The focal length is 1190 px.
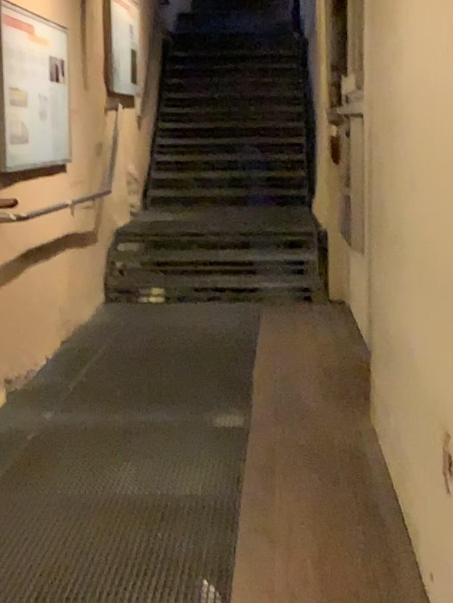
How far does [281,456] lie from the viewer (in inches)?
181

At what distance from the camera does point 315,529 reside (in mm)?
3908

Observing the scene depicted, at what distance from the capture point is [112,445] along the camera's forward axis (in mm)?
4770

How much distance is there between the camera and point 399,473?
3.89 metres

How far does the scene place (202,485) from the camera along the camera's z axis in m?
4.32

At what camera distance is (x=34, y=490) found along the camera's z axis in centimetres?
430

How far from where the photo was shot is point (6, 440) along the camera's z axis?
4.86 m

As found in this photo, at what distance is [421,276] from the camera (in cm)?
345
